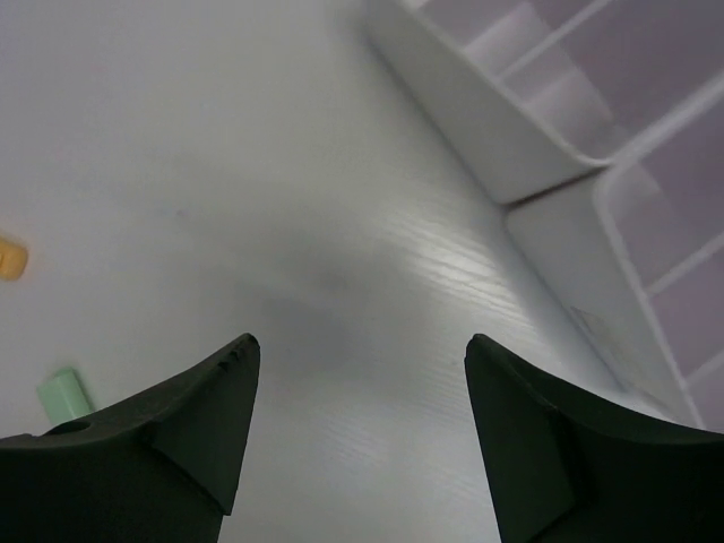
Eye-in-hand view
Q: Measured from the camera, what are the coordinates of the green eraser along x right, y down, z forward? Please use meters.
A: (-0.194, 0.077, 0.285)
